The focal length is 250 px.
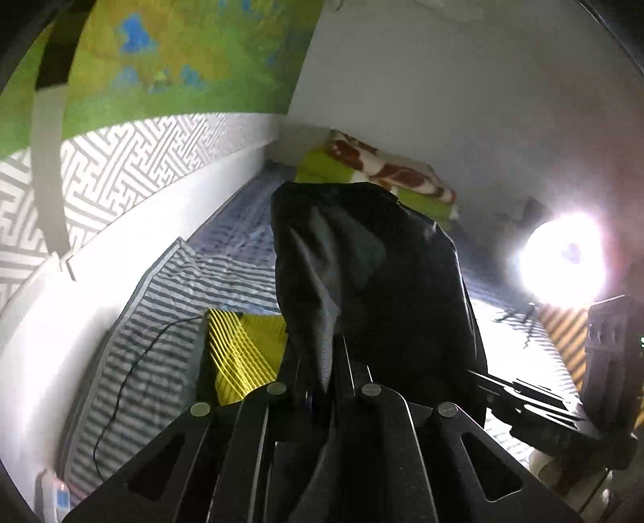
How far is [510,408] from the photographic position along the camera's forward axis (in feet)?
0.46

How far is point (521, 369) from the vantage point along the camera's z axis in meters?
0.57

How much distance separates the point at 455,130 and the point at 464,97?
28.9cm

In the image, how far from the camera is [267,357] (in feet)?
1.16

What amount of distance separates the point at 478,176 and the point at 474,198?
19.9 centimetres

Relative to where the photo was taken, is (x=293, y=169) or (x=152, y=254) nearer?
(x=152, y=254)

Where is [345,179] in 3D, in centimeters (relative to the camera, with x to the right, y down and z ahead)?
(12.0, -52.0, 131.5)

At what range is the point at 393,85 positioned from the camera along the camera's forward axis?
135.0 centimetres

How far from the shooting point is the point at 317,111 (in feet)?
5.03

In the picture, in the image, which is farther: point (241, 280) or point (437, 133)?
point (437, 133)

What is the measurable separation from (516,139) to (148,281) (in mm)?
2381

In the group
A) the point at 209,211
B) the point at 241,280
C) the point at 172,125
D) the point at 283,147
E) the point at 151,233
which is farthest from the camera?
the point at 283,147

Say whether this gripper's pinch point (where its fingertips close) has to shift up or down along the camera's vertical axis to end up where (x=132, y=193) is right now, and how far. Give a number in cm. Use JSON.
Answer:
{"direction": "up", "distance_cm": 15.7}

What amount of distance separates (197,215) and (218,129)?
0.941ft

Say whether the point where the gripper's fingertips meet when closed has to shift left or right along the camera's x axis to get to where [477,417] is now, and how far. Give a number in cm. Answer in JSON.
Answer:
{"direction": "right", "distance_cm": 13.5}

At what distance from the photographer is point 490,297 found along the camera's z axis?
0.90m

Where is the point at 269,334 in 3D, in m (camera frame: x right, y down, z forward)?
(-0.089, 0.100, 0.388)

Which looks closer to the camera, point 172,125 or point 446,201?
point 172,125

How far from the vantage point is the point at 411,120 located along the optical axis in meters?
1.48

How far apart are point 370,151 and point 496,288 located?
102.2cm

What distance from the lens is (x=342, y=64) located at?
1301 mm

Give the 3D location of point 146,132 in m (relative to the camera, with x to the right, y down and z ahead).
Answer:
(-0.268, -0.212, 0.259)

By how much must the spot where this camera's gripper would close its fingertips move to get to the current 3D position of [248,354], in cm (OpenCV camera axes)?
(-11.3, 8.8, 21.9)

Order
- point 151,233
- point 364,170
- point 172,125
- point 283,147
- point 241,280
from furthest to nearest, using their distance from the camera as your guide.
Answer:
point 283,147 > point 364,170 > point 241,280 > point 151,233 > point 172,125

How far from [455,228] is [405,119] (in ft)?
2.85

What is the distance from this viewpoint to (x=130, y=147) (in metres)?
0.24

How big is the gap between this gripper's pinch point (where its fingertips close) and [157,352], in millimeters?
435
